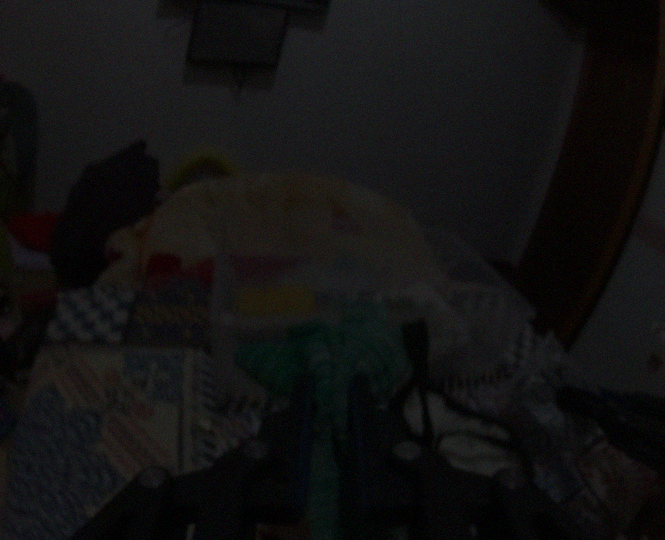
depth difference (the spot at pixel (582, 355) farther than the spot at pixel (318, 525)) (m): 1.095
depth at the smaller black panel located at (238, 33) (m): 1.139
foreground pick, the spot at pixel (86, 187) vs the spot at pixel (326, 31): spot at pixel (86, 187)
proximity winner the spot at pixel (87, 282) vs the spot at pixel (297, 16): spot at pixel (87, 282)
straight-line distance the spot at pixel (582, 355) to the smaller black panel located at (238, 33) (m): 2.027
